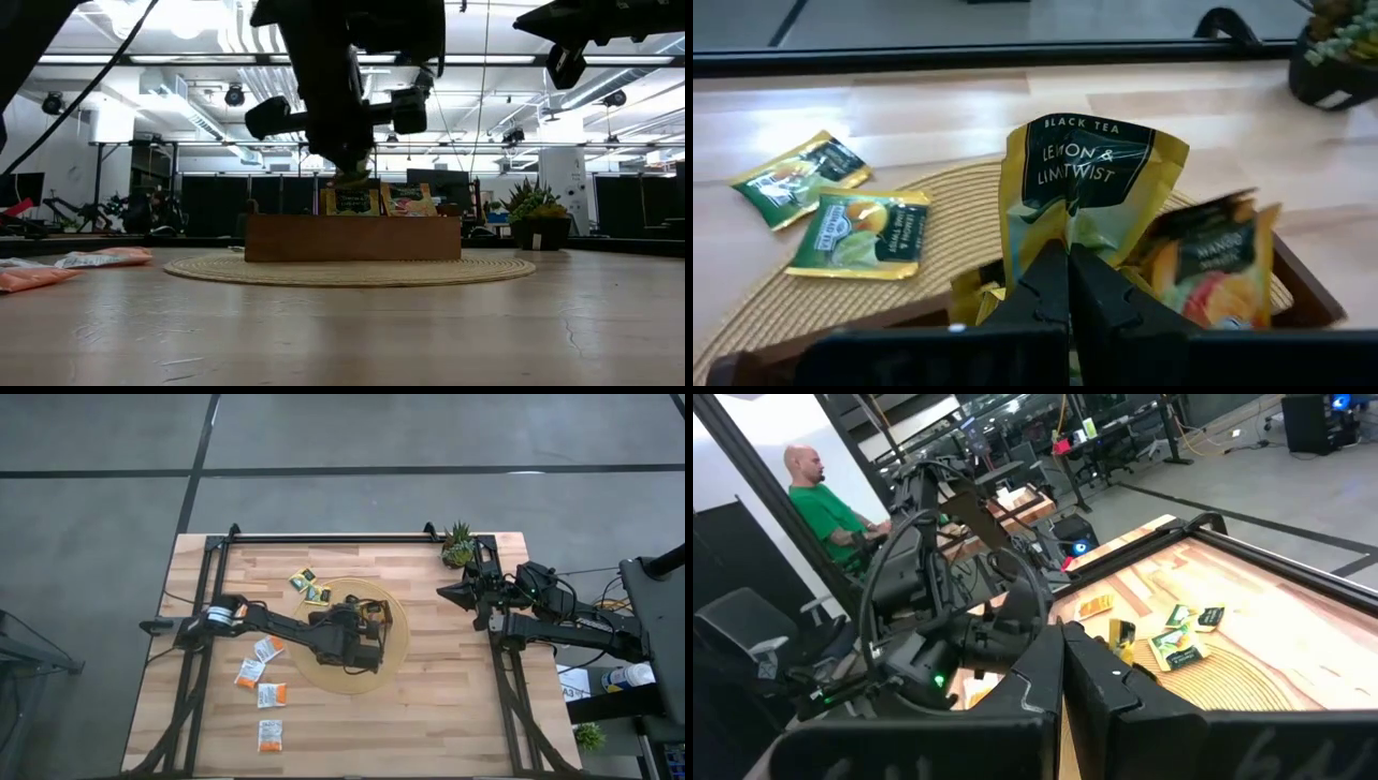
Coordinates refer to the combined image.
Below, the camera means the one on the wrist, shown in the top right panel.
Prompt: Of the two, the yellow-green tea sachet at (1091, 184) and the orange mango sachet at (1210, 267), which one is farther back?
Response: The orange mango sachet

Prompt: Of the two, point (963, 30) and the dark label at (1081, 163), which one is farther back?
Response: Point (963, 30)

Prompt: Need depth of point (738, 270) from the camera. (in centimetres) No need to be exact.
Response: 21 cm

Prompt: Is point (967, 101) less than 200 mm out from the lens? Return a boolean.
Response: False

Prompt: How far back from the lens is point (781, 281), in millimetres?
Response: 206 mm

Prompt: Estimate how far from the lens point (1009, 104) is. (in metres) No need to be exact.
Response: 0.33 m

